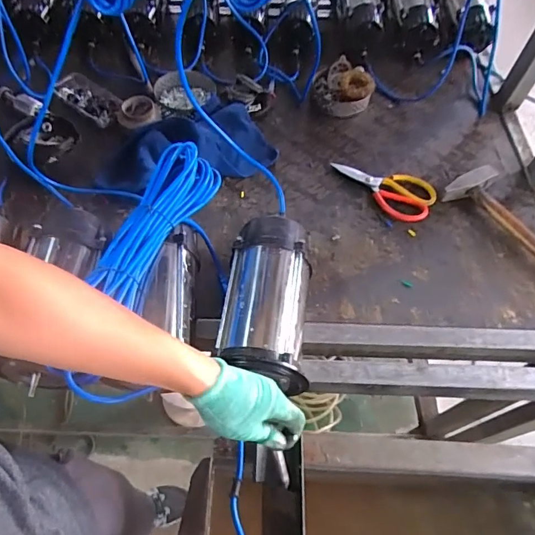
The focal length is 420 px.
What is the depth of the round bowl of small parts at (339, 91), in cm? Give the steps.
Opposite edges: (320, 111), (368, 72)
Actual size ≈ 13.9 cm
Apparent size = √((368 − 320)² + (111 − 72)²) = 62 px
Depth = focal length × actual size ÷ apparent size = 420 × 13.9 ÷ 62 = 94.2 cm
